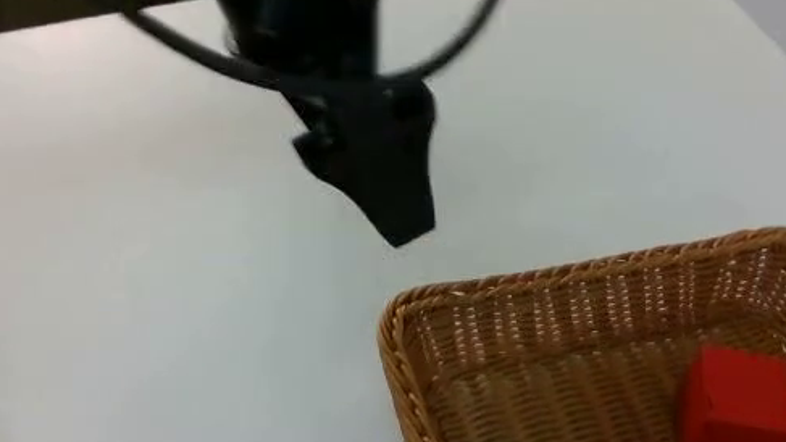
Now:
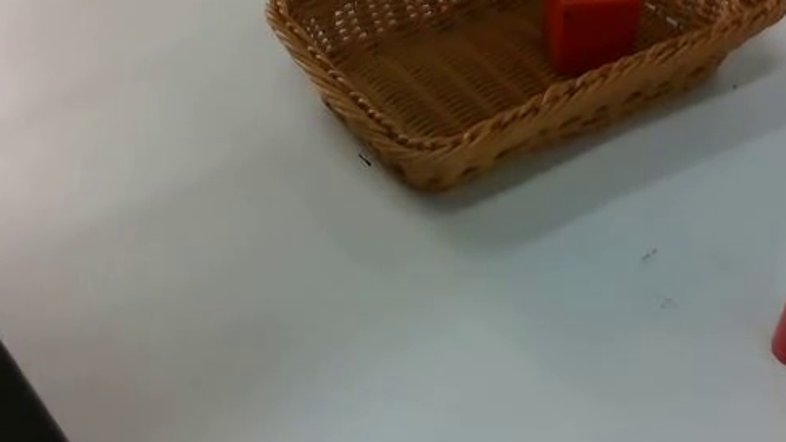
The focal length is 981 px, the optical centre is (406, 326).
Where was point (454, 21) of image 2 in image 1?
[585, 345]
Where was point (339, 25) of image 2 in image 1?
[457, 336]
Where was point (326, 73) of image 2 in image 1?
[420, 440]
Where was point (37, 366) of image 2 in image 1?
out of view
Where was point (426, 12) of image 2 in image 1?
[556, 333]
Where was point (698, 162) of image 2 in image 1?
out of view
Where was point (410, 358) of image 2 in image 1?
out of view
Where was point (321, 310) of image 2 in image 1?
out of view
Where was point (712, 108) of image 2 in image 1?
out of view
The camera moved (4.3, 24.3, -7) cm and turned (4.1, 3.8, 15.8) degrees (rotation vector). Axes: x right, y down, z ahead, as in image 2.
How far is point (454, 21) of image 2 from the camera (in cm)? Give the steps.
Same point in image 1: (585, 345)
Lens distortion: small
Corrected for the turn = (585, 345) rotated by (-4.1, -3.8, -15.8) degrees = (528, 374)
Shift in y = 374 − 21 = 353 px
Pixels from centre = 374 − 326 = 48 px
Depth = (focal length × move down − pixels from centre × move ahead) / shift = (981 × 24.3 − 48 × (-7)) / 353 = (23838.3 − (-336)) / 353 = 24174.3 / 353 = 68.5 cm
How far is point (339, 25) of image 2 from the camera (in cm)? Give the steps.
Same point in image 1: (457, 336)
Lens distortion: small
Corrected for the turn = (457, 336) rotated by (-4.1, -3.8, -15.8) degrees = (403, 400)
Shift in y = 400 − 25 = 375 px
Pixels from centre = 400 − 326 = 74 px
Depth = (focal length × move down − pixels from centre × move ahead) / shift = (981 × 24.3 − 74 × (-7)) / 375 = (23838.3 − (-518)) / 375 = 24356.3 / 375 = 65.0 cm
